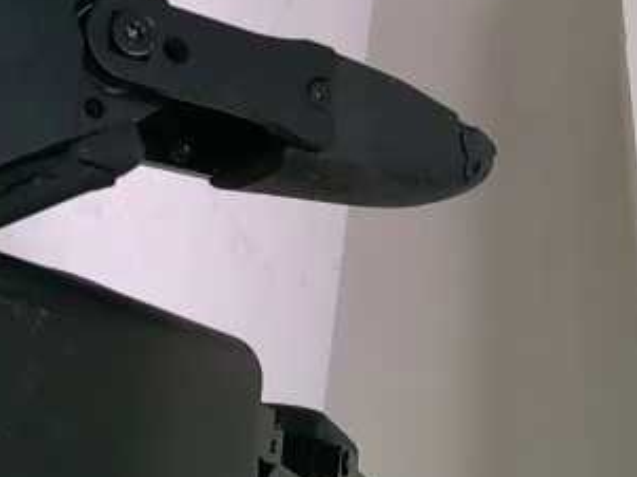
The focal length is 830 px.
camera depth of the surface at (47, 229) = 34.4 cm
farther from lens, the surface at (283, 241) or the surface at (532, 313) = the surface at (532, 313)
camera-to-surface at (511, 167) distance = 80.4 cm
